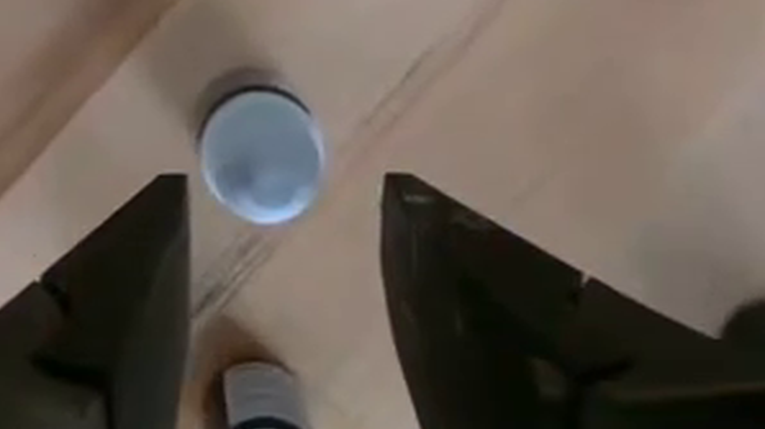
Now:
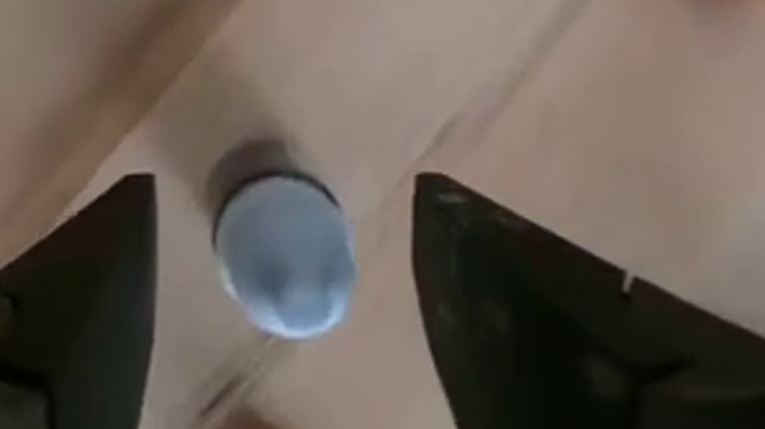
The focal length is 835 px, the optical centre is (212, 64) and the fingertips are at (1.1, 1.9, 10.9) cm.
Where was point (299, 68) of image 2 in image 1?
[282, 2]
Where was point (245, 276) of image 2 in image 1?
[225, 175]
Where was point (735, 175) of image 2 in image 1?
[678, 114]
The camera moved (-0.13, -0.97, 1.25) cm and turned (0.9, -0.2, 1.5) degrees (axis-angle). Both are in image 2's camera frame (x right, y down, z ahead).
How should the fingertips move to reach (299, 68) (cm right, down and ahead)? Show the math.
Same point in image 1: (282, 2)
Lens distortion: small
Corrected for the turn = (282, 2) rotated by (-0.9, 0.2, -1.5) degrees = (283, 13)
Parallax in y = 13 - 68 = -55 px
Pixels from centre = 13 - 64 = -51 px
Depth = (focal length * move down - pixels from centre * move ahead) / parallax = (835 * (-0.97) - (-51) * 1.25) / (-55) = (-809.95 - (-63.75)) / (-55) = -746.2 / (-55) = 13.6 cm
Right of the camera = (x - centre x) * depth / focal length = (299 - 212) * 13.6 / 835 = 1.4 cm
Down from the camera = (y - centre y) * depth / focal length = (68 - 64) * 13.6 / 835 = 0.1 cm
Offset = (right, down, depth) - fingertips = (1.4, 0.1, 13.6) - (1.1, 1.9, 10.9) = (0.3, -1.8, 2.7) cm
Would closing now pinch that exact spot? no
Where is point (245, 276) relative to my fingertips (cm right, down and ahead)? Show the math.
Same point in image 1: (225, 175)
Lens distortion: small
Corrected for the turn = (225, 175) rotated by (-0.9, 0.2, -1.5) degrees = (231, 188)
Parallax in y = 188 - 276 = -88 px
Pixels from centre = 188 - 64 = 124 px
Depth = (focal length * move down - pixels from centre * move ahead) / parallax = (835 * (-0.97) - 124 * 1.25) / (-88) = (-809.95 - 155) / (-88) = -964.95 / (-88) = 11.0 cm
Right of the camera = (x - centre x) * depth / focal length = (245 - 212) * 11.0 / 835 = 0.4 cm
Down from the camera = (y - centre y) * depth / focal length = (276 - 64) * 11.0 / 835 = 2.8 cm
Offset = (right, down, depth) - fingertips = (0.4, 2.8, 11.0) - (1.1, 1.9, 10.9) = (-0.7, 0.9, 0.1) cm
Would closing now pinch that exact spot? yes
